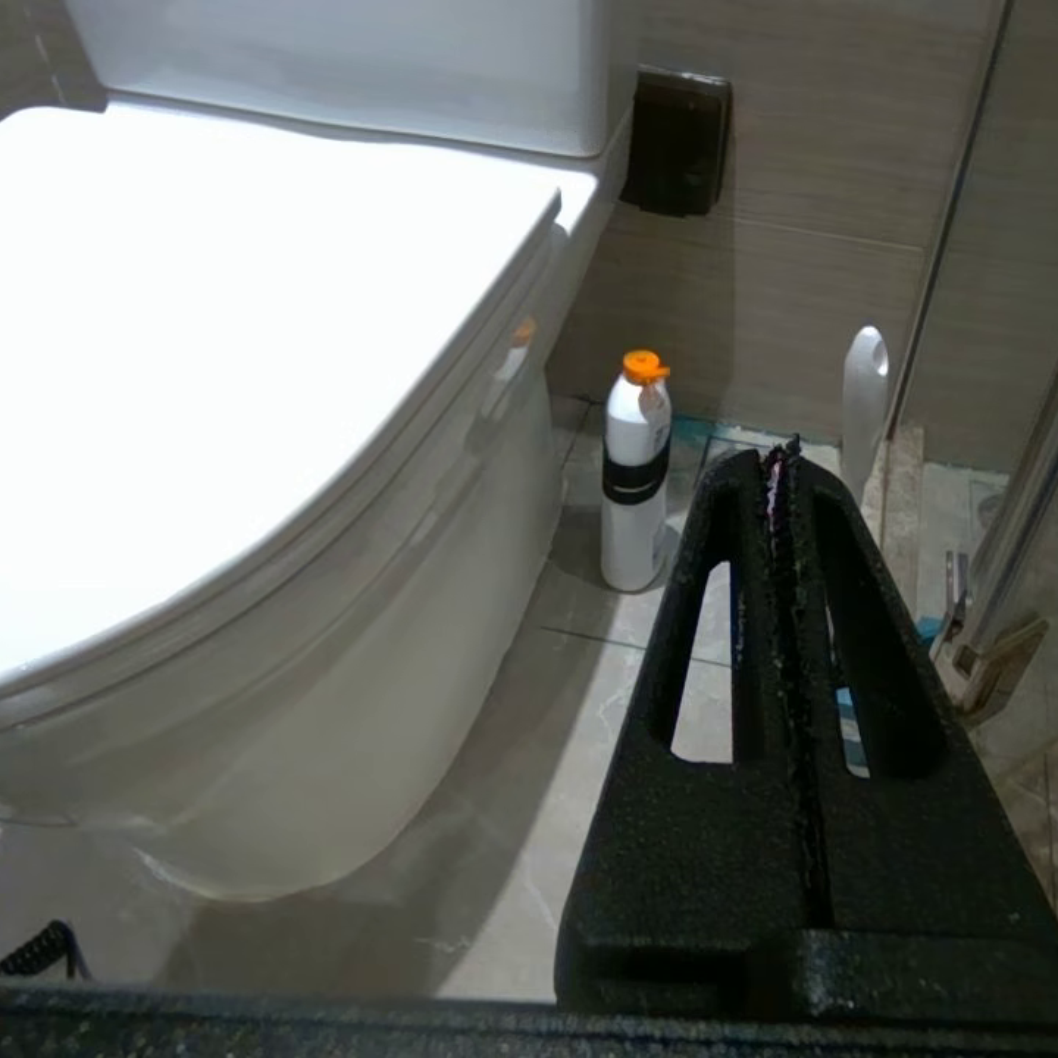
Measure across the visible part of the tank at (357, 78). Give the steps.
Actual span ≈ 41.1 cm
Endpoints: (100, 78), (634, 78)
Apparent span = 634 - 100 = 534 px
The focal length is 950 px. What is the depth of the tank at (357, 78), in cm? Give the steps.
Distance from the camera = focal length · actual span / apparent span = 950 · 41.1 / 534 = 73.1 cm
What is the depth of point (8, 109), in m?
0.968
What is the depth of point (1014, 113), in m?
0.734
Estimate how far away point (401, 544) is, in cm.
50.6
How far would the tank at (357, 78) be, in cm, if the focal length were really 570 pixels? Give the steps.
Distance from the camera = focal length · actual span / apparent span = 570 · 41.1 / 534 = 43.9 cm
